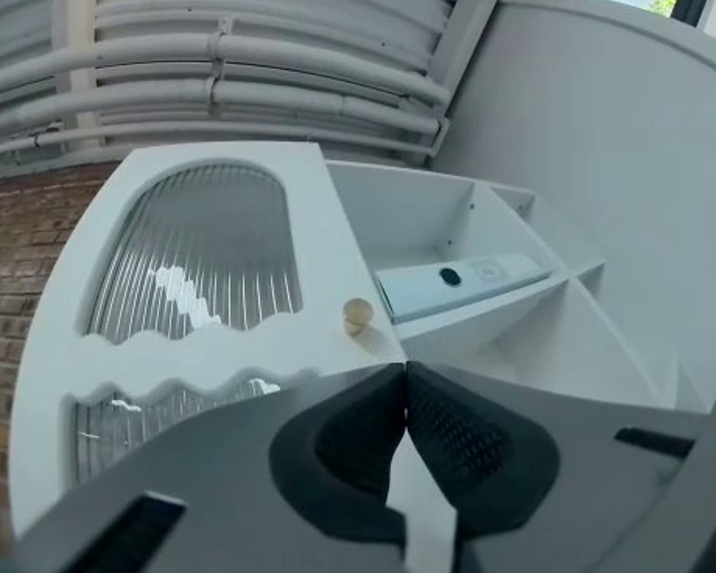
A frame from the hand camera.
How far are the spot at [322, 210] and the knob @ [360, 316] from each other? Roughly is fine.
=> 6in
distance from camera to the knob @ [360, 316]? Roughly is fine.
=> 7in
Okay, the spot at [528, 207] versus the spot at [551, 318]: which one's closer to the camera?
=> The spot at [551, 318]
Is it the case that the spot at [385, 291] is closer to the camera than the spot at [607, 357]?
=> Yes
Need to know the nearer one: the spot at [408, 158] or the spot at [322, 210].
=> The spot at [322, 210]
